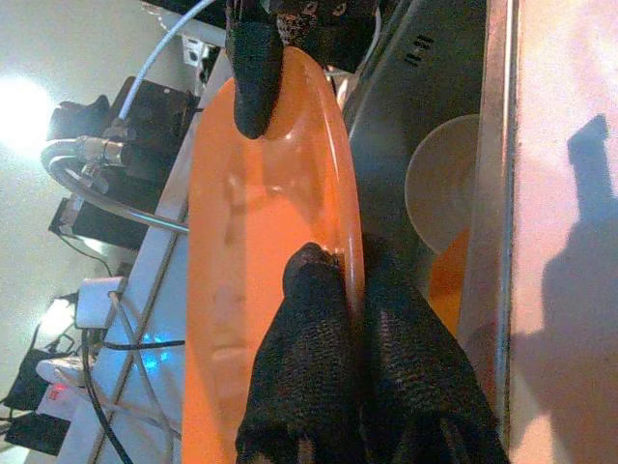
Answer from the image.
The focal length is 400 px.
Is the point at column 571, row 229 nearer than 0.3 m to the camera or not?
Yep

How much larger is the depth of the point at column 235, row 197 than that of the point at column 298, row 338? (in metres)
0.156

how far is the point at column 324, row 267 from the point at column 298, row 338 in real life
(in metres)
0.019

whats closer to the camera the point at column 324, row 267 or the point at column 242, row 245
point at column 324, row 267

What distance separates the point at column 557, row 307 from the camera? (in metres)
0.160

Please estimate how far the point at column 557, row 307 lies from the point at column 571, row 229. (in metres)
0.035

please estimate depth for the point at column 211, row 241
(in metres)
0.245

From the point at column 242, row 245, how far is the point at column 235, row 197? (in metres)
0.028

